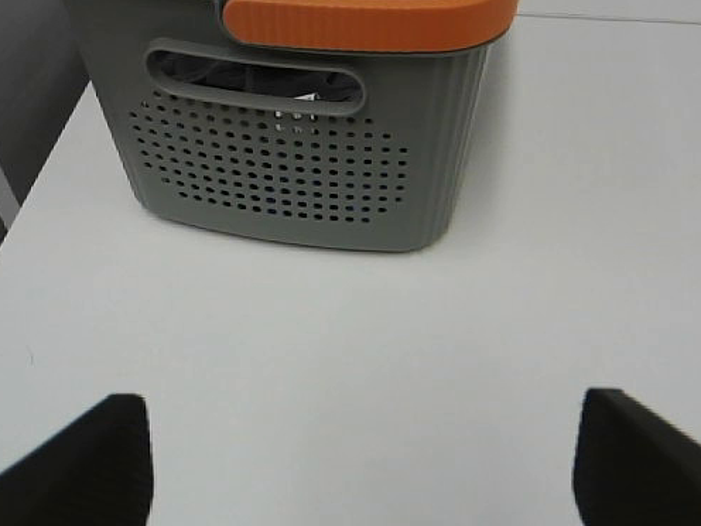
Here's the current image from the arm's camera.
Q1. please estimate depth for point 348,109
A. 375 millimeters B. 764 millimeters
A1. A. 375 millimeters

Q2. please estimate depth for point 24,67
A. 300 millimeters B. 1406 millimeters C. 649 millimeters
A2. C. 649 millimeters

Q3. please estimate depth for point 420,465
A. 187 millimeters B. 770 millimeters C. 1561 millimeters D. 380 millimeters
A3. D. 380 millimeters

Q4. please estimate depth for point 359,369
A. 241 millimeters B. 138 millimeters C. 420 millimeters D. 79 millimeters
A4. C. 420 millimeters

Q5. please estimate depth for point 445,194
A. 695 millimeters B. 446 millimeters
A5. B. 446 millimeters

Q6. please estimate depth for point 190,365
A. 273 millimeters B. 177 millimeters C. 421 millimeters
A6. C. 421 millimeters

